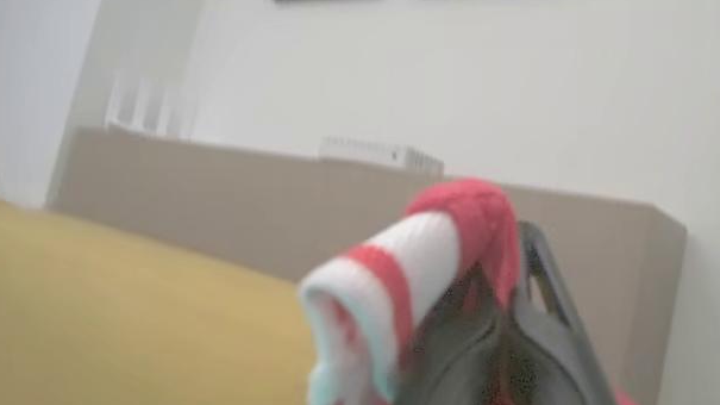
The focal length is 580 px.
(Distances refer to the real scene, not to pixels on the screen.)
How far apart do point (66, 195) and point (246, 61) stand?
20.45 inches

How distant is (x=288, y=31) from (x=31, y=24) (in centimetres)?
67.4

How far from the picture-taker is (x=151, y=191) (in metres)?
1.29

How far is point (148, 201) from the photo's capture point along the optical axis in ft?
4.25

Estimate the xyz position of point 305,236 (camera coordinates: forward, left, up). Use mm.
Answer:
(1017, 86, -57)

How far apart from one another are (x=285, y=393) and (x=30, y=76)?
52.96 inches

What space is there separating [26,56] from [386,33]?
3.092 feet

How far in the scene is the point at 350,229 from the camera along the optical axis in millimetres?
961

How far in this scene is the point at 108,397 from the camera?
2.315 ft

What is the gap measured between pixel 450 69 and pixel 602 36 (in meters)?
0.33

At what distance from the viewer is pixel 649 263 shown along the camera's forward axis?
27.81 inches

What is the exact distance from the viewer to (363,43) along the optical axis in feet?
4.48

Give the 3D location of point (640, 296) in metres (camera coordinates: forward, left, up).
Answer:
(0.688, -0.356, -0.122)

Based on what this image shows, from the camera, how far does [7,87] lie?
1.68m

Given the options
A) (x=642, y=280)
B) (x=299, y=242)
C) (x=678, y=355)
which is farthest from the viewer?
(x=299, y=242)

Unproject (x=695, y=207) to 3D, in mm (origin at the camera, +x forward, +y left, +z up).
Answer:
(842, -534, -9)

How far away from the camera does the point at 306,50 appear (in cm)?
147.4

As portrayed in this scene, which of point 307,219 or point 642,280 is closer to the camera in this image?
point 642,280

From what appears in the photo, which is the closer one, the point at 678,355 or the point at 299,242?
the point at 678,355

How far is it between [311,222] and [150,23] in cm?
105.5

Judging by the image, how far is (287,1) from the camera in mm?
1555

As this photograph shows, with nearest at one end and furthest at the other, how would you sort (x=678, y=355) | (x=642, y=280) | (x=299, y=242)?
(x=642, y=280)
(x=678, y=355)
(x=299, y=242)
